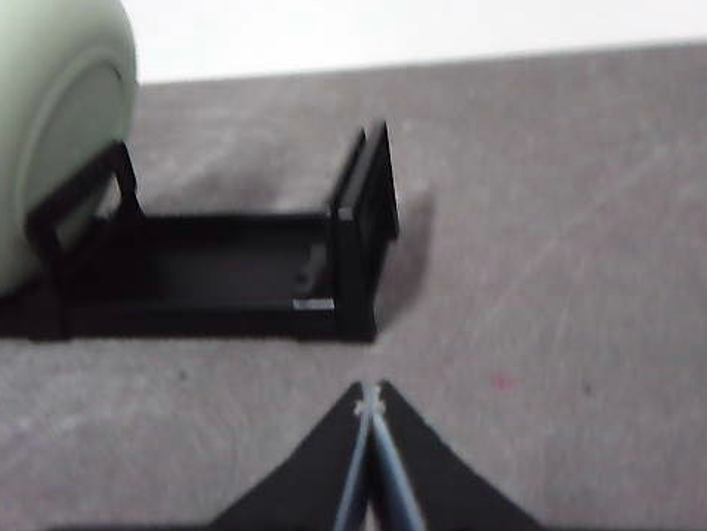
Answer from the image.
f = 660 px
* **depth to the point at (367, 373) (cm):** 32.8
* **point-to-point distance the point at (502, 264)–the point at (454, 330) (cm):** 6.8
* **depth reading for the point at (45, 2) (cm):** 31.1
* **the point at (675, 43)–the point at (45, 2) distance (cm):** 62.5
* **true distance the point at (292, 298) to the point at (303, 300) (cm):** 0.7
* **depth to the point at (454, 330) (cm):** 34.6
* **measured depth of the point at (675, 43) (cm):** 69.7
